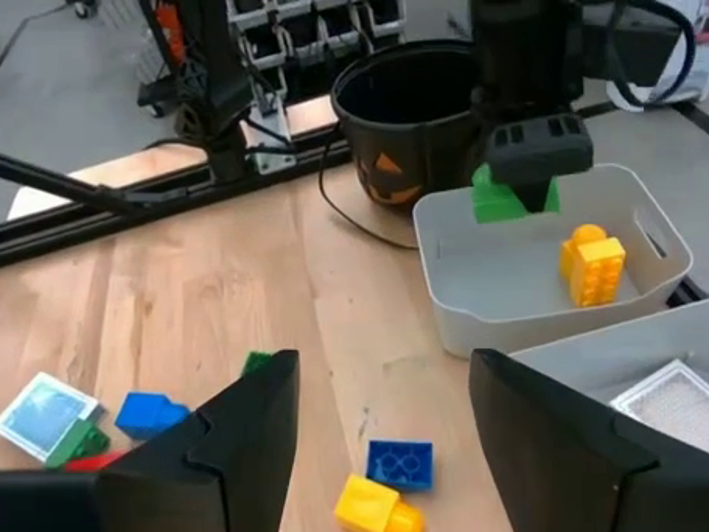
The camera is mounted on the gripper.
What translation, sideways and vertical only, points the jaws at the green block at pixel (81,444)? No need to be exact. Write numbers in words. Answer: Two hundred twenty-eight millimetres left and two hundred twenty-three millimetres down.
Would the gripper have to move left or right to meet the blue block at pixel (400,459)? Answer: Right.
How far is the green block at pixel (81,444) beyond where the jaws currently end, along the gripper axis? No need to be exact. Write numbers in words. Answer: Two hundred fifty-five millimetres.
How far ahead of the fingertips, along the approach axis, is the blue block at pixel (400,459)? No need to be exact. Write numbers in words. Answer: Two hundred ten millimetres.
